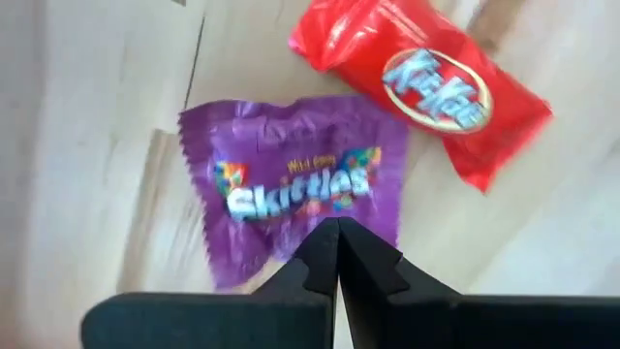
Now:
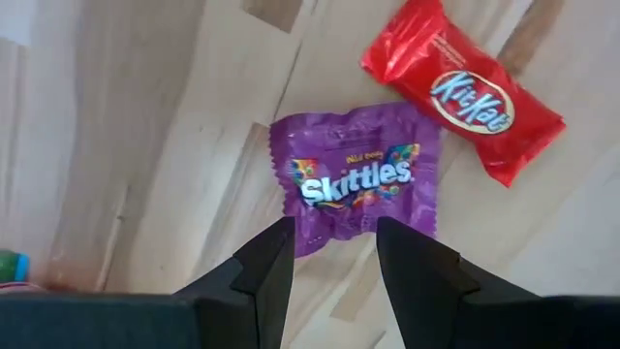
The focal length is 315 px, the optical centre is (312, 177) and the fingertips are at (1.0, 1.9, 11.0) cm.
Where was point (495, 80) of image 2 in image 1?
[465, 60]
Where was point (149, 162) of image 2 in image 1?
[17, 189]
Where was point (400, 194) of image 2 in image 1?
[355, 205]
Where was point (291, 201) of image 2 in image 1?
[214, 217]
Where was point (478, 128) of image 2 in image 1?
[445, 123]
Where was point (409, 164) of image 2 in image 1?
[367, 172]
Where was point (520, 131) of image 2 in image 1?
[498, 124]
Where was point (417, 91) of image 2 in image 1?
[364, 78]
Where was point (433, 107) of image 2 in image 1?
[387, 97]
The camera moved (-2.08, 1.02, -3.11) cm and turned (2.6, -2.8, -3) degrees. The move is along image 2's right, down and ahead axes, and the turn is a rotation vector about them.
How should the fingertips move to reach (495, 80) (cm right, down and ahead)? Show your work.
Match in image 1: (465, 60)
Lens distortion: small
With the camera's turn undone = (465, 60) rotated by (-2.6, 2.8, 3) degrees = (488, 82)
Disparity in x = 488 - 495 = -7 px, too small to triangulate
Depth ≈ 13.1 cm
Right of the camera = (x - centre x) × depth / focal length = (495 - 312) × 13.1 / 315 = 7.6 cm
Down from the camera = (y - centre y) × depth / focal length = (80 - 177) × 13.1 / 315 = -4.0 cm
Offset = (right, down, depth) - fingertips = (7.6, -4.0, 13.1) - (1.0, 1.9, 11.0) = (6.6, -5.9, 2.1) cm
Between the fingers? no
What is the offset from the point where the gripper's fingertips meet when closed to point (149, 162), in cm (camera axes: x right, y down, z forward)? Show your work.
Match in image 1: (17, 189)
Lens distortion: small
With the camera's turn undone = (17, 189) rotated by (-2.6, 2.8, 3) degrees = (44, 188)
Disparity in x = 44 - 149 = -105 px
Pixels from centre = 44 - 312 = -268 px
Depth = (focal length × move right - pixels from centre × move ahead) / disparity = (315 × (-2.08) - (-268) × (-3.11)) / (-105) = (-655.2 - 833.48) / (-105) = -1488.68 / (-105) = 14.2 cm
Right of the camera = (x - centre x) × depth / focal length = (149 - 312) × 14.2 / 315 = -7.3 cm
Down from the camera = (y - centre y) × depth / focal length = (162 - 177) × 14.2 / 315 = -0.7 cm
Offset = (right, down, depth) - fingertips = (-7.3, -0.7, 14.2) - (1.0, 1.9, 11.0) = (-8.3, -2.6, 3.2) cm
Between the fingers? no
